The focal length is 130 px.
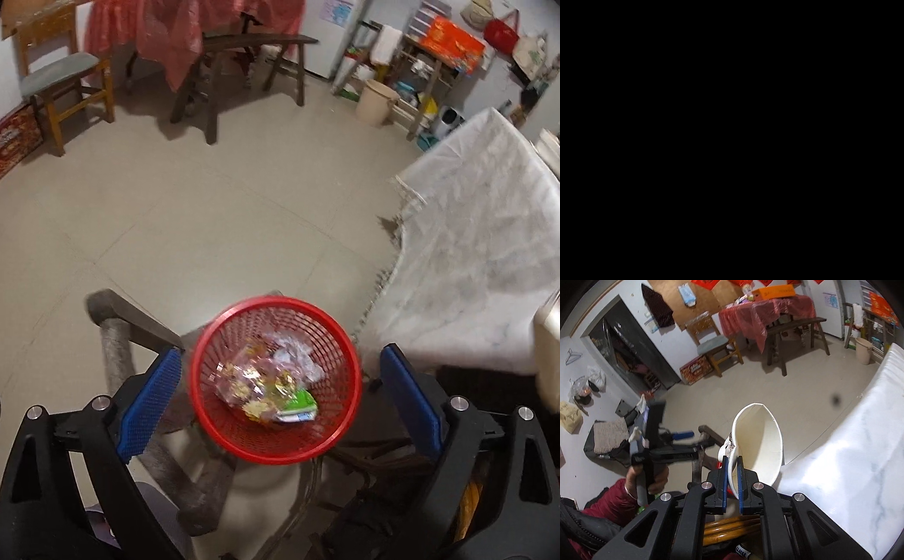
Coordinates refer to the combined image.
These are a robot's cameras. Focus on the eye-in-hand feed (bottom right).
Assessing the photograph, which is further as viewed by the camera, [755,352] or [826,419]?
[755,352]

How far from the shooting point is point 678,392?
1841 mm

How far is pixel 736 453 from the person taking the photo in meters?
0.113

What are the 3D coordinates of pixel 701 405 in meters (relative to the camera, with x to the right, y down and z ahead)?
(-0.345, -0.239, 1.420)

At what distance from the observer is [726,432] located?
108.2cm

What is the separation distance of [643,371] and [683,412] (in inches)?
68.21

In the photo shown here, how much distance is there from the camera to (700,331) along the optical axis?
4.528 ft

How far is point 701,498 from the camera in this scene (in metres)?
0.065

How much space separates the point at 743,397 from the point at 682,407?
0.790 meters

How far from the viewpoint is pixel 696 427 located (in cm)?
125.1

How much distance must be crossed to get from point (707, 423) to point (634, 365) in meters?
2.401

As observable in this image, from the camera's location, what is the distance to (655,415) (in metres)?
0.179

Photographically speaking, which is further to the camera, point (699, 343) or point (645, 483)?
point (699, 343)

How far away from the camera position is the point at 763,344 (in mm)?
974

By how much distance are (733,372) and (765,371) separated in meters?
0.421

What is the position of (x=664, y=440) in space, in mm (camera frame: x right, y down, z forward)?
(-144, 30, 250)
